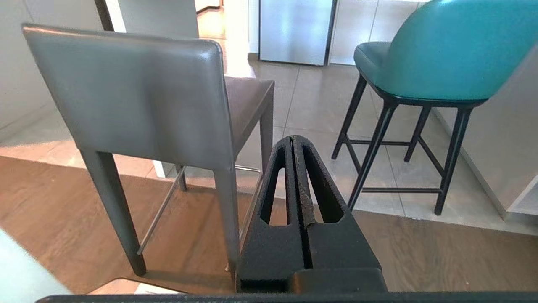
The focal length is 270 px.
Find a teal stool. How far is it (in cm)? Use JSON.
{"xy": [437, 55], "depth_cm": 73.9}
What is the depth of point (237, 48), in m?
2.954
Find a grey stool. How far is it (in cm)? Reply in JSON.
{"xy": [138, 97], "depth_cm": 50.2}
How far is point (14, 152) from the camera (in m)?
1.430
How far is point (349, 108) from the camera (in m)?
1.265
